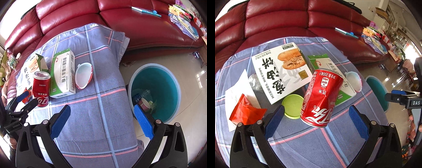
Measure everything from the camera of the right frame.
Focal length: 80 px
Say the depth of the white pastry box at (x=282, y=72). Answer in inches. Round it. 5 inches
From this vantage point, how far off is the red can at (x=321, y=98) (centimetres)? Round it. 12 centimetres
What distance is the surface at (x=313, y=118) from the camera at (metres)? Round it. 0.11 metres
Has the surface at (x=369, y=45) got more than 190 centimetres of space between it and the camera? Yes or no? no
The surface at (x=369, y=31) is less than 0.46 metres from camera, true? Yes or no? no
